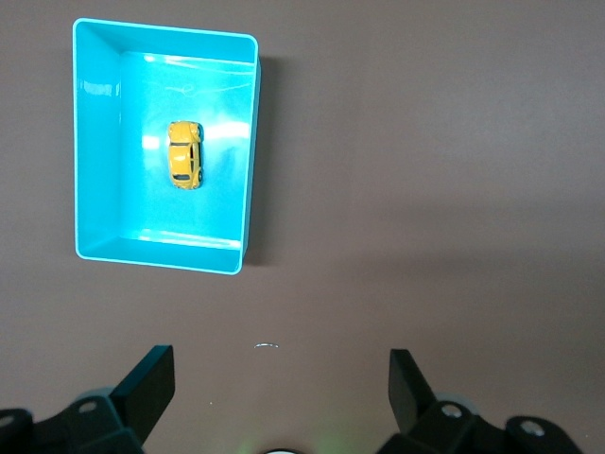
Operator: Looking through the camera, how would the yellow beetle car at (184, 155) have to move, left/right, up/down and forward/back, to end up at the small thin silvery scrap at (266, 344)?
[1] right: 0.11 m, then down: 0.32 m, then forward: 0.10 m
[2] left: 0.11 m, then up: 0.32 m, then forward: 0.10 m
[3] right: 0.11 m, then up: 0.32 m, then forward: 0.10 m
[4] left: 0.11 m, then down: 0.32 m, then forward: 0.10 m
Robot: 1
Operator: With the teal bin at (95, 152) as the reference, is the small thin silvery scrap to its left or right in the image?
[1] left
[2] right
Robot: 2
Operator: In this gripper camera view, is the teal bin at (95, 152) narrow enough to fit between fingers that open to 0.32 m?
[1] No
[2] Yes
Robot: 2
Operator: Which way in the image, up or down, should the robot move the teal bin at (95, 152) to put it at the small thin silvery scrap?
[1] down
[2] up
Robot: 1
